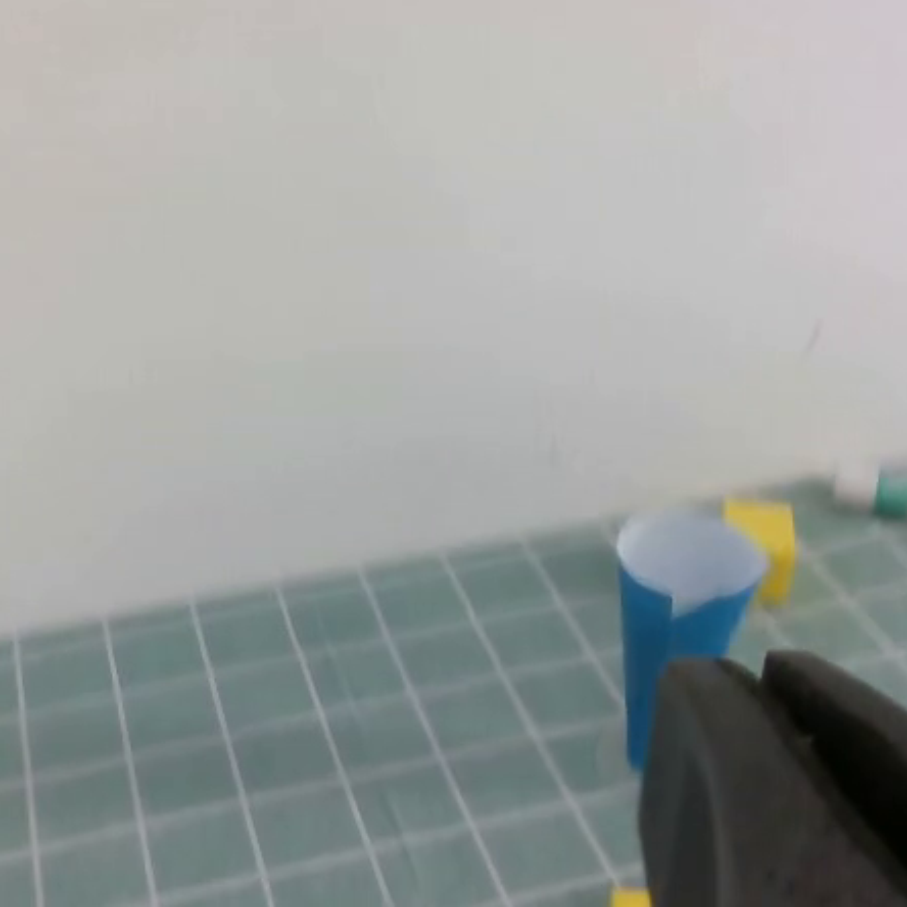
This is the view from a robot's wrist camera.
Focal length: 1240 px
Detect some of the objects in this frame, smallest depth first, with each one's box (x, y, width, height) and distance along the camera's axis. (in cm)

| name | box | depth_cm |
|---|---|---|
| blue cup | [617, 511, 151, 259] | 54.0 |
| yellow block | [723, 498, 74, 107] | 69.3 |

